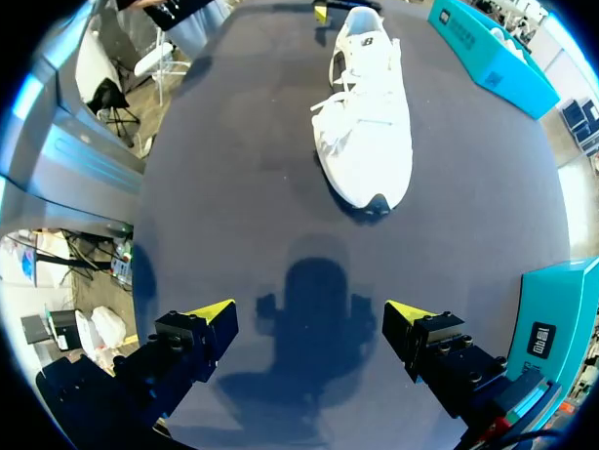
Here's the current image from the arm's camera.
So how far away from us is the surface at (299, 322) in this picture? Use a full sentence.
Relative to the camera, the surface at (299, 322) sits at a depth of 21.1 centimetres.
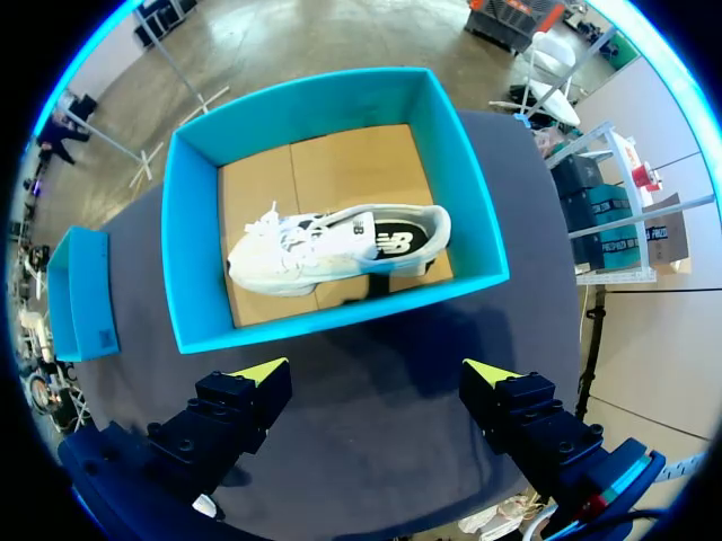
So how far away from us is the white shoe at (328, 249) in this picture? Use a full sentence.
Relative to the camera, the white shoe at (328, 249) sits at a depth of 24.4 centimetres.
